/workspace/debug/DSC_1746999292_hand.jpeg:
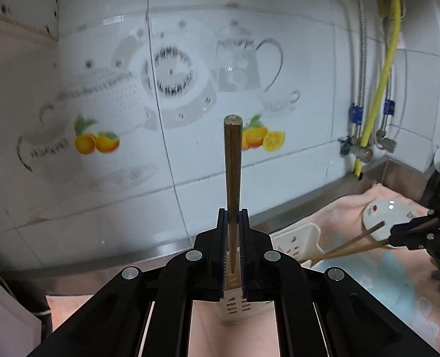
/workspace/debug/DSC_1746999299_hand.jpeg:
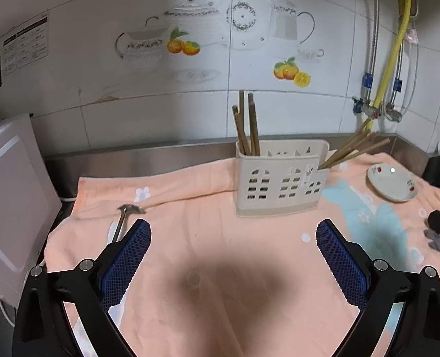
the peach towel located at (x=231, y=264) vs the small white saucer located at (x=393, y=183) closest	peach towel
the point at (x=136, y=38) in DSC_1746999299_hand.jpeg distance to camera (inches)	12.1
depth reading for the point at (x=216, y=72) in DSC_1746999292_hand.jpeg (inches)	9.9
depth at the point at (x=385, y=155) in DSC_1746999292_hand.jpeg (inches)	20.3
